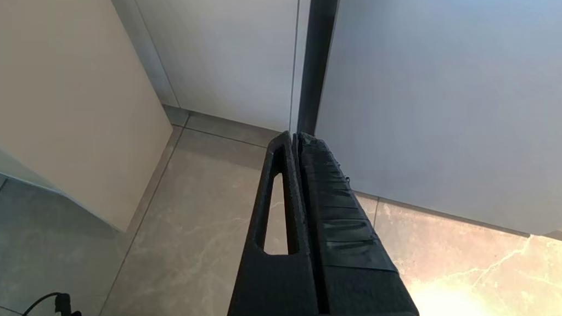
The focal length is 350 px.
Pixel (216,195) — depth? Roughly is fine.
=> 91 cm
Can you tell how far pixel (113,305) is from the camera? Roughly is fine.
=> 81 cm
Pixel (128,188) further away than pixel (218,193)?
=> No
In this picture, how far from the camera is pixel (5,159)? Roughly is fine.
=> 77 cm
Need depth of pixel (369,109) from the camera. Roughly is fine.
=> 61 cm
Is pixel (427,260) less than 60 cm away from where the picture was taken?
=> No
